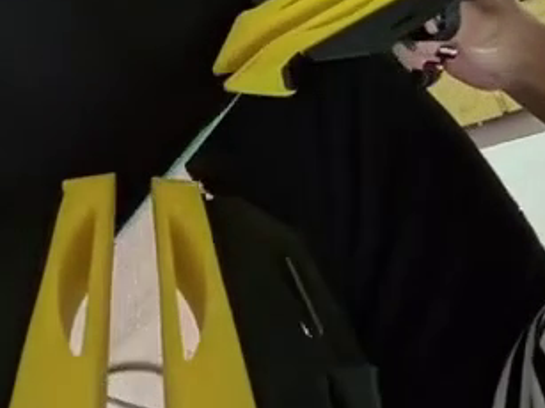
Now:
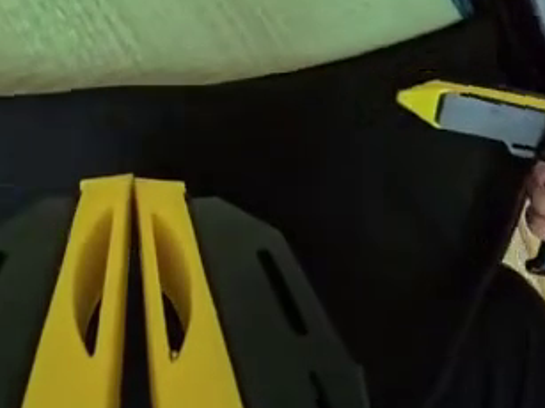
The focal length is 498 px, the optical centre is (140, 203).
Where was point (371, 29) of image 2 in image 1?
out of view
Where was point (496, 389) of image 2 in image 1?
[328, 102]
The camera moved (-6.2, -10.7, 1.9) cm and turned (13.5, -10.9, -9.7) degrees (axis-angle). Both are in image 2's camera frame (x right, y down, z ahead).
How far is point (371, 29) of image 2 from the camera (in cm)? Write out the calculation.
In image 1: out of view, so can't triangulate
Estimated depth: about 40.9 cm
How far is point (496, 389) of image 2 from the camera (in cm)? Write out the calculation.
In image 1: (328, 102)
Lens distortion: too large to triangulate
Estimated depth: about 31.0 cm
